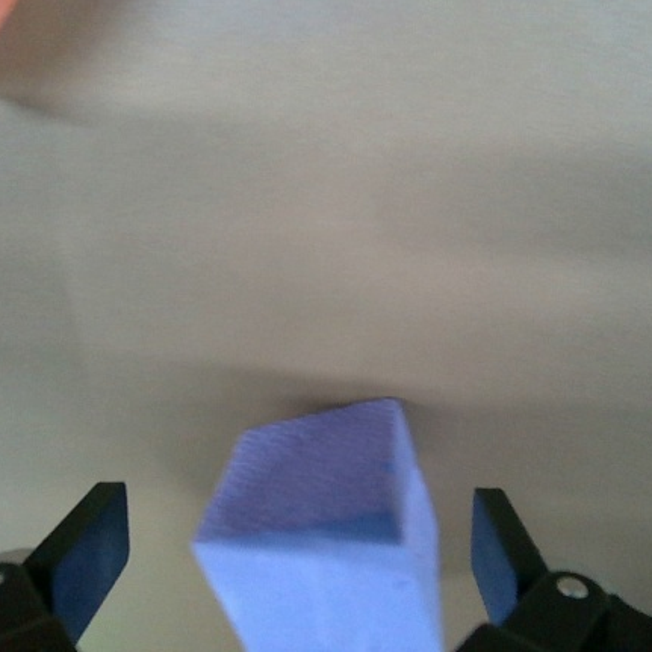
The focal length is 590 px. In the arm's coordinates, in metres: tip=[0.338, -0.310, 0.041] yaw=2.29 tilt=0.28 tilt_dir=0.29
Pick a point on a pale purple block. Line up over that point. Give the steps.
Pale purple block: pixel (326, 531)
Spot straight below the gripper: (300, 517)
Error right in the picture ~ 0.008 m
Error up in the picture ~ 0.001 m
Picture right, in the arm's axes = (cos(yaw), sin(yaw)) = (cos(2.29), sin(2.29)) = (-0.659, 0.752)
Picture up, in the arm's axes = (-sin(yaw), cos(yaw)) = (-0.752, -0.659)
Move = error right * picture right + error up * picture up = 0.008 * (-0.659, 0.752) + 0.001 * (-0.752, -0.659) = (-0.006, 0.005) m
Target = tip + move = (0.338, -0.310) + (-0.006, 0.005) = (0.332, -0.305) m
Length of the move = sqrt((-0.006)**2 + 0.005**2) = 0.008 m
Lined up already (within 0.02 m)? 0.008 < 0.02, so yes
